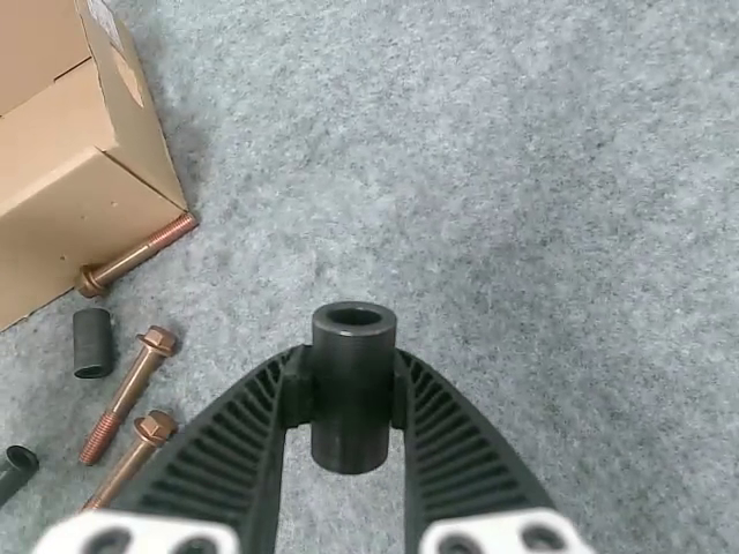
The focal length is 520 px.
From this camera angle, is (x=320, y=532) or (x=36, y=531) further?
(x=36, y=531)

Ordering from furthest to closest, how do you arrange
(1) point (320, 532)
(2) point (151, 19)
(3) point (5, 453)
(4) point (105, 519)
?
(2) point (151, 19)
(3) point (5, 453)
(1) point (320, 532)
(4) point (105, 519)

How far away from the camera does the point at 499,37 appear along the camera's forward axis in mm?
287

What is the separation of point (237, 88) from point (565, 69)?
0.645 ft

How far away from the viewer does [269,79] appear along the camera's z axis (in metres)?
0.326

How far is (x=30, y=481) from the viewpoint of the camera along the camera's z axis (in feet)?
0.887

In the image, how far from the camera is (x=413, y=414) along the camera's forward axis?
107 millimetres

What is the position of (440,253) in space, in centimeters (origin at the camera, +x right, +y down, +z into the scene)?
(2.9, -1.2, 25.0)

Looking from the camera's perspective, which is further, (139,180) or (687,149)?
(139,180)

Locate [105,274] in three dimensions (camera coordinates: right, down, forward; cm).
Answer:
(-15.3, -0.2, 29.1)

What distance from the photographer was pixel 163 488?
83 mm

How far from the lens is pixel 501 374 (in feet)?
0.728

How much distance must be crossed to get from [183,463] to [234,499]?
1.2 centimetres

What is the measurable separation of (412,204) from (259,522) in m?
0.200

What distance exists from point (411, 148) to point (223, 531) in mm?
232

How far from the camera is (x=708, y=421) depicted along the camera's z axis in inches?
7.63

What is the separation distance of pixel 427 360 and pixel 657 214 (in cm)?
11.9

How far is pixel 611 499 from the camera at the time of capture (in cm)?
19.4

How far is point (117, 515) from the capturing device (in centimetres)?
7.4

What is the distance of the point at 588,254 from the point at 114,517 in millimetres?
207

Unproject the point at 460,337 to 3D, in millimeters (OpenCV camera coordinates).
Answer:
(36, 27, 233)

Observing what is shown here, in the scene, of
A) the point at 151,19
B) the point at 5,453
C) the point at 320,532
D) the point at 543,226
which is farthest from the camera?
the point at 151,19

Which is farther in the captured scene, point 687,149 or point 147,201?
point 147,201
